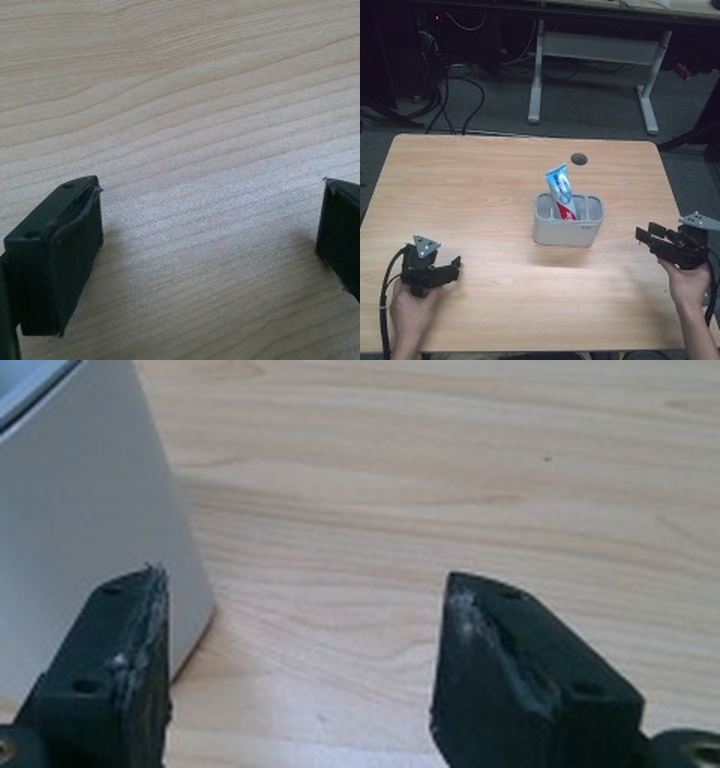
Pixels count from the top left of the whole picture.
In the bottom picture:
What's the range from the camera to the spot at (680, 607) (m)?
It's 0.232 meters away.
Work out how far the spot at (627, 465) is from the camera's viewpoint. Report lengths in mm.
Maybe 276 millimeters.
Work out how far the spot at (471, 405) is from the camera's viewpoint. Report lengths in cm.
Somewhere near 31.2 centimeters.
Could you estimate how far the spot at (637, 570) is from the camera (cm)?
24.4 centimeters, roughly.
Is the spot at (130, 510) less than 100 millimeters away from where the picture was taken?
No
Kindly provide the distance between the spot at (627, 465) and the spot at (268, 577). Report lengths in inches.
Just about 5.2 inches.
